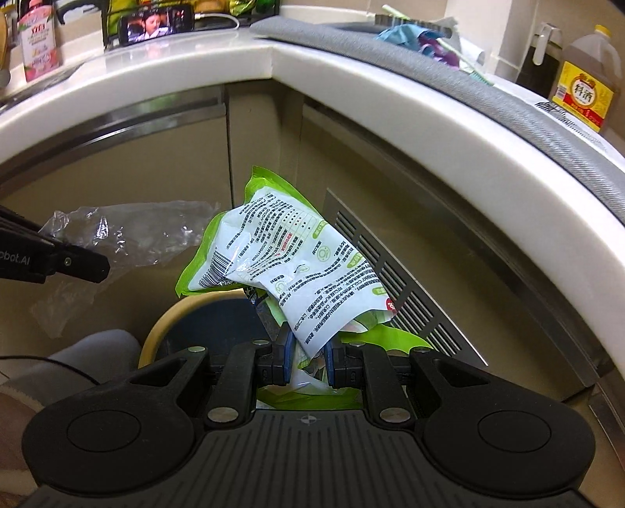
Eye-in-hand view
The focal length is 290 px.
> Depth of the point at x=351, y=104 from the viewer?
19.6 centimeters.
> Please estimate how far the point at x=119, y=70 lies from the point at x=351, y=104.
21.7 centimeters.
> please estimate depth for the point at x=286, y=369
9.1 centimeters.
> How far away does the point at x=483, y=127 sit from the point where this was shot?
13.5 centimeters.
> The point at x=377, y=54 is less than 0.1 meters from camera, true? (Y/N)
N.
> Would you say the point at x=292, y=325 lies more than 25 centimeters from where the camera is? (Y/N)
N.
